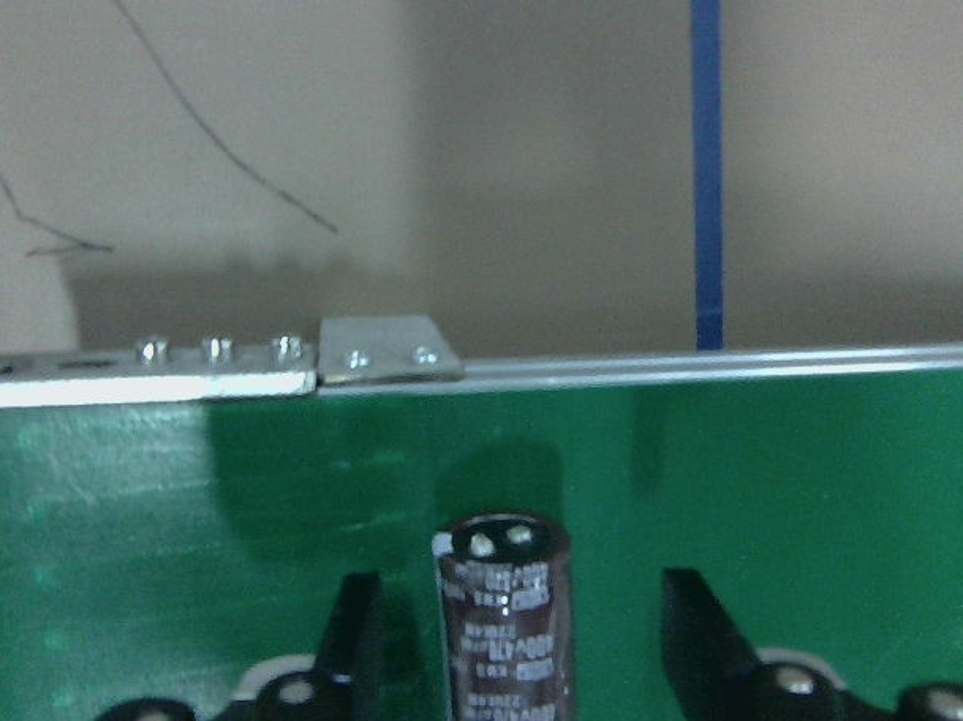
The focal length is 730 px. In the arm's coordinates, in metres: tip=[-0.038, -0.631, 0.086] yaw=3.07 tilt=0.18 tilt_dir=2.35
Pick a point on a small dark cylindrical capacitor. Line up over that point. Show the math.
Small dark cylindrical capacitor: pixel (505, 562)
Spot straight below the gripper: (517, 606)
Offset right in the image ≈ -0.003 m
Offset up in the image ≈ 0.011 m
Image right, in the arm's axes = (cos(yaw), sin(yaw)) = (cos(3.07), sin(3.07)) = (-0.997, 0.072)
Image up, in the arm's axes = (-sin(yaw), cos(yaw)) = (-0.072, -0.997)
Move = offset right × image right + offset up × image up = -0.003 × (-0.997, 0.072) + 0.011 × (-0.072, -0.997) = (0.002, -0.011) m
New position = tip + move = (-0.038, -0.631) + (0.002, -0.011) = (-0.036, -0.642) m
Distance to move = √(0.002² + (-0.011)²) = 0.011 m
Lined up to begin with (within 0.02 m)? 0.011 < 0.02, so yes
